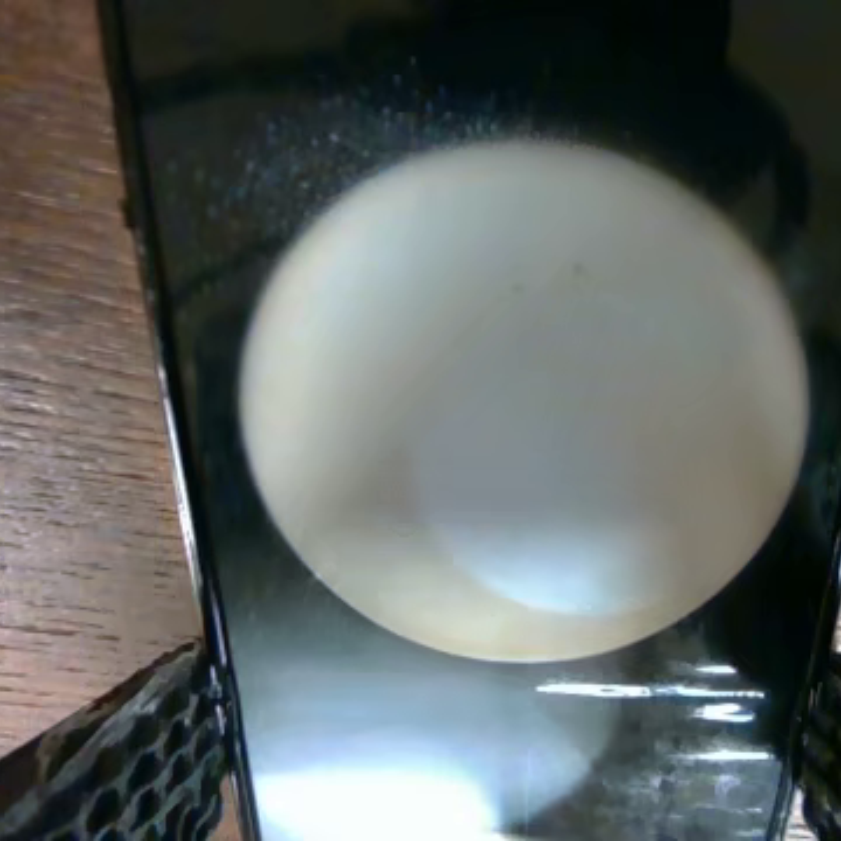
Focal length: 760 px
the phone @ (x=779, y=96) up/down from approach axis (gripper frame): 68 mm up.
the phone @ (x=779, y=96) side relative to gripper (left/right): Right.
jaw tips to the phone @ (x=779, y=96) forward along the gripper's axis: 6 mm.
